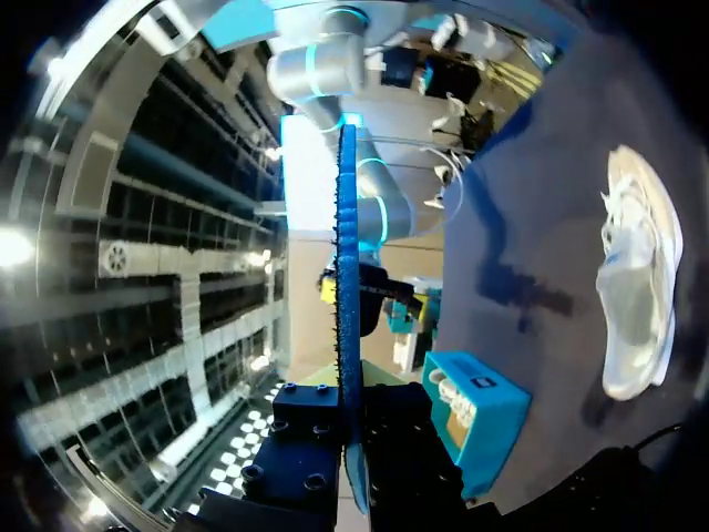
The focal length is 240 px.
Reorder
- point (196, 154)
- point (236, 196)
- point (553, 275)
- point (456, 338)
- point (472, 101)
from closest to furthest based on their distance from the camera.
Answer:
point (553, 275), point (456, 338), point (472, 101), point (196, 154), point (236, 196)

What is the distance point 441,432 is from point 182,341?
16.040 feet

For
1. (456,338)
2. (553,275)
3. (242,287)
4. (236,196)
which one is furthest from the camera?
(242,287)

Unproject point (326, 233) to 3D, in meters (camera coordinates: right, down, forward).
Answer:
(-0.266, -0.393, 2.368)

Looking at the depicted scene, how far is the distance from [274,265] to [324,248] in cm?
479.9

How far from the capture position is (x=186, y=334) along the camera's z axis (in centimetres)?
381.2

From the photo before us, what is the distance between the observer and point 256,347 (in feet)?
21.123

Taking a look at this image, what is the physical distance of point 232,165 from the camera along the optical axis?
4.680 m

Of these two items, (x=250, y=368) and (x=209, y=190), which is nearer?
(x=209, y=190)

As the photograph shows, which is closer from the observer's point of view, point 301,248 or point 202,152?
point 301,248

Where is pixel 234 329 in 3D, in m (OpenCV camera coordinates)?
(-3.019, 1.484, 5.341)

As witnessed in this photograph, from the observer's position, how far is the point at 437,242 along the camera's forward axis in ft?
7.538

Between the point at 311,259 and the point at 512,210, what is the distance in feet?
6.976

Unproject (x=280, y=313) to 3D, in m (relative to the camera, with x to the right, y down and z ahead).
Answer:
(-2.172, 1.258, 6.836)

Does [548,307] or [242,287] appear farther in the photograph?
[242,287]

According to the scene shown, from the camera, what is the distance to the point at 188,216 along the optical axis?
149.02 inches

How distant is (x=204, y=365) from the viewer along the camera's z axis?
4.289m

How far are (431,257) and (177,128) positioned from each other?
4.864 meters

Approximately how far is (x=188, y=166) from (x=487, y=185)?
4.941 metres

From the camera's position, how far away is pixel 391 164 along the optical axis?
2.093m

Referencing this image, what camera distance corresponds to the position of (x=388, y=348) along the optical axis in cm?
253.5

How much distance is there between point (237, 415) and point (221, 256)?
444.2 cm

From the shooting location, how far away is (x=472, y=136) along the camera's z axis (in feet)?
5.671
